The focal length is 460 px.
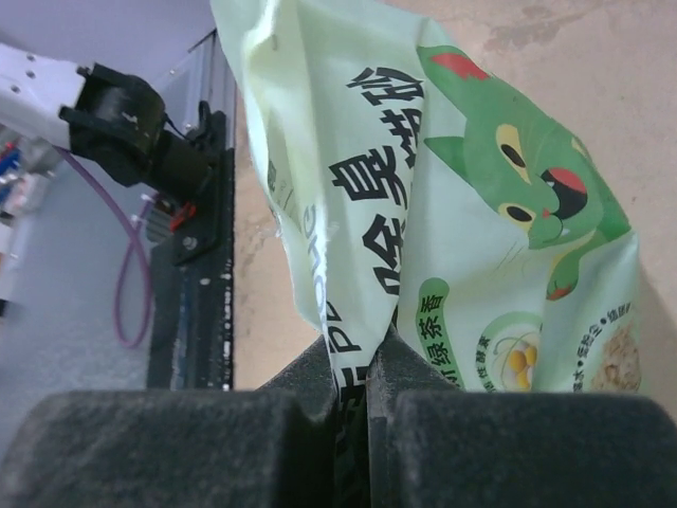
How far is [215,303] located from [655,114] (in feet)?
1.241

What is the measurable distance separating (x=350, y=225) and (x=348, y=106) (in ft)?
0.131

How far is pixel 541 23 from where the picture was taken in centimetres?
34.0

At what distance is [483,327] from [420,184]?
4.7 cm

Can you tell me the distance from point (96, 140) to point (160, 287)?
0.535 feet

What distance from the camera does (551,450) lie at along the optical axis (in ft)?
0.100

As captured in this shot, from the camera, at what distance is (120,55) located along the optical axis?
71.6 cm

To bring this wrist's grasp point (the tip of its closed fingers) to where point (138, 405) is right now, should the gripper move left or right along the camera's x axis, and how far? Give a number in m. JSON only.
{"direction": "left", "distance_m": 0.022}

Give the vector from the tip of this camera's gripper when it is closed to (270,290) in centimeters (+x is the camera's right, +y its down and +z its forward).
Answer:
(-6.7, 1.5, 26.1)

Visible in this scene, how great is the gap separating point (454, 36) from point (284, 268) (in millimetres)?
249

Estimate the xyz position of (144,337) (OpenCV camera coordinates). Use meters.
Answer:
(-0.202, 0.087, 0.489)

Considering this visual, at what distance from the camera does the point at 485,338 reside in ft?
0.445

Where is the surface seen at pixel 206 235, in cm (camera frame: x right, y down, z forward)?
(-13.6, -1.9, 48.5)

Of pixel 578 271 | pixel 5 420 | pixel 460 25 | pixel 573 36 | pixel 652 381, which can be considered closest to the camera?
pixel 578 271

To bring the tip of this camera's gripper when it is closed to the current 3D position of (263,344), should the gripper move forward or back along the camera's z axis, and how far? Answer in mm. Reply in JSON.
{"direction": "forward", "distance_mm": 239}

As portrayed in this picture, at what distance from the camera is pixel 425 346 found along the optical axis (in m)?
0.126

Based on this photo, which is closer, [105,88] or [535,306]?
[535,306]

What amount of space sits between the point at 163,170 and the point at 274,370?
0.246m

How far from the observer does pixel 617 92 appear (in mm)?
282

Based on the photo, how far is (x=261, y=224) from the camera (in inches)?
17.88

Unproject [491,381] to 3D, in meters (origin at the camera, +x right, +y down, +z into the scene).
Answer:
(0.046, 0.038, 0.134)

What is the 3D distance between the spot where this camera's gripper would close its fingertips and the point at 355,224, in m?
0.044

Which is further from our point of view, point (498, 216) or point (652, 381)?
point (652, 381)

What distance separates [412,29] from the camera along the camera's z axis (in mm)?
169

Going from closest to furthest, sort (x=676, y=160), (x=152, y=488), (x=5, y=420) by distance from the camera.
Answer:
1. (x=152, y=488)
2. (x=676, y=160)
3. (x=5, y=420)

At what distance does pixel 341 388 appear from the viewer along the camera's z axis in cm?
8.1

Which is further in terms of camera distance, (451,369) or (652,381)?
(652,381)
